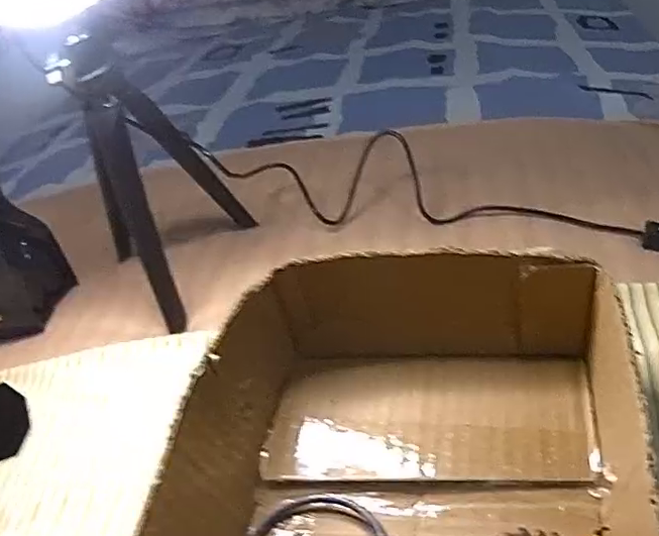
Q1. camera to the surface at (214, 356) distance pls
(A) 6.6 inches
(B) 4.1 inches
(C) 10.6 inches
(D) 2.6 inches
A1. C

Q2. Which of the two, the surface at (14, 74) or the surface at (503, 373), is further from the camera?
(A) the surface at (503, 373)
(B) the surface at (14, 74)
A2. B

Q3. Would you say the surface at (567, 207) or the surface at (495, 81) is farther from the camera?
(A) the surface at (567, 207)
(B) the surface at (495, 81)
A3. B

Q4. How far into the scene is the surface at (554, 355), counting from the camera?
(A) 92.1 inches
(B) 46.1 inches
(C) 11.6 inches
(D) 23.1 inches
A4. C

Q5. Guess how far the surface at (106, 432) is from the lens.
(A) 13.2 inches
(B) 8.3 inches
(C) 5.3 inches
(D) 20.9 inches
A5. A

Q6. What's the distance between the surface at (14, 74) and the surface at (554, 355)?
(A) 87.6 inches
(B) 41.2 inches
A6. B

